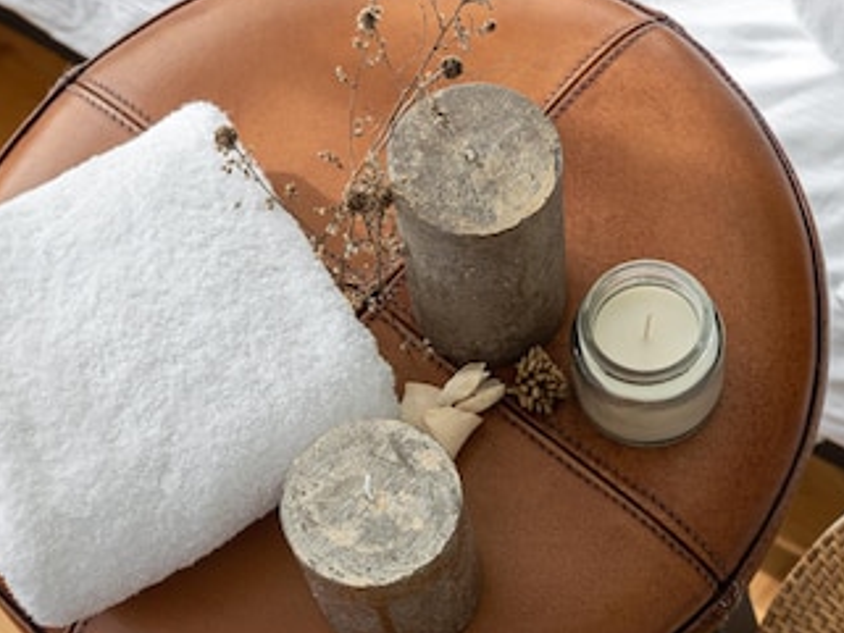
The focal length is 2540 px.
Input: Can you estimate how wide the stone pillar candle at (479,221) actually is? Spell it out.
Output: seven centimetres
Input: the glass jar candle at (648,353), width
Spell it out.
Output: seven centimetres
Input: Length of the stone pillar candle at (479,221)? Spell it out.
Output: twelve centimetres
